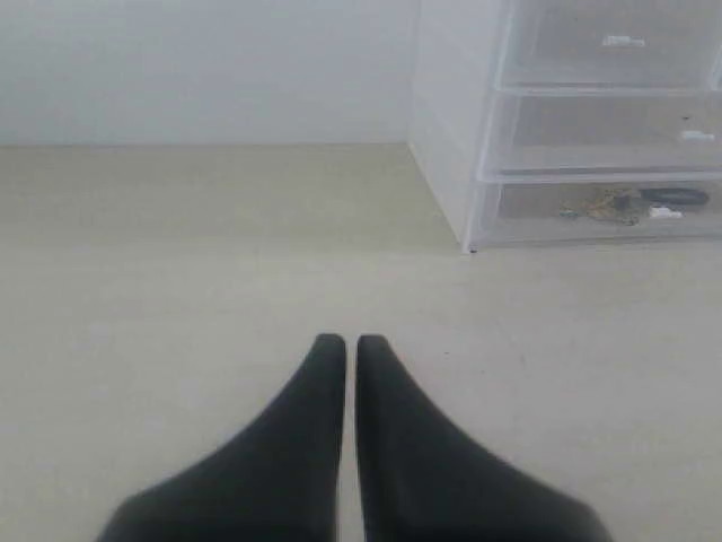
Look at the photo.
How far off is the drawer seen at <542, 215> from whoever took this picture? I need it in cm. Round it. Approximately 49 centimetres.
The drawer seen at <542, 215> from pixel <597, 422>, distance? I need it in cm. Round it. Approximately 20 centimetres.
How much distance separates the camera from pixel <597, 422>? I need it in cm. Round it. Approximately 34 centimetres.
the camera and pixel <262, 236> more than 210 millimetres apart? Yes.
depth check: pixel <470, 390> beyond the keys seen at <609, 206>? No.
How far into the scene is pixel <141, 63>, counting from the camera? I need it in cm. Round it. Approximately 60 centimetres.
